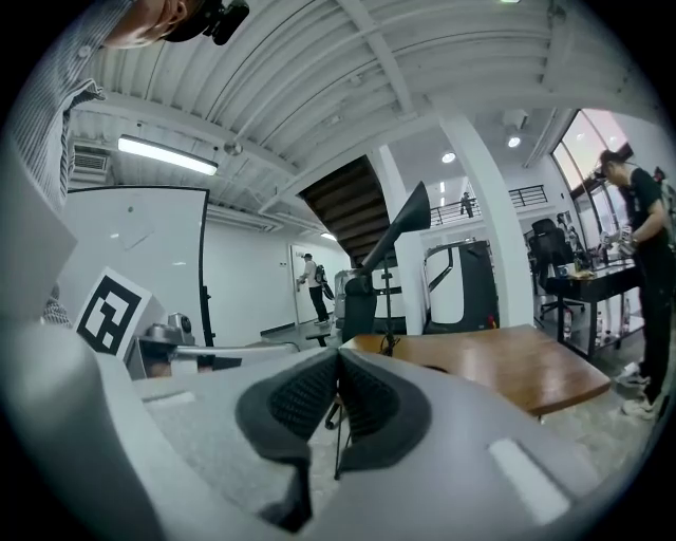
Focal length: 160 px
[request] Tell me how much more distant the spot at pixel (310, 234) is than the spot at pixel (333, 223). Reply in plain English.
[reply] From the viewpoint, the spot at pixel (310, 234) is farther than the spot at pixel (333, 223) by approximately 1.50 metres.
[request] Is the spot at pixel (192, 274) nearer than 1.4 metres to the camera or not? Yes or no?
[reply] yes
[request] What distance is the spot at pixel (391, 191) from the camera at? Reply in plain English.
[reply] In this image, the depth of the spot at pixel (391, 191) is roughly 1.62 metres.
